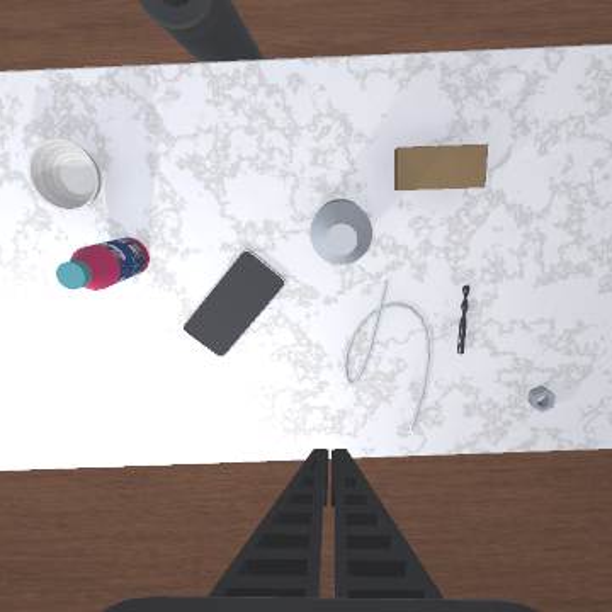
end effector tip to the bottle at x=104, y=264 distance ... 43.4 centimeters
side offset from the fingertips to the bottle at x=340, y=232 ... 0.6 centimeters to the right
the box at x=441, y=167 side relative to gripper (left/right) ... right
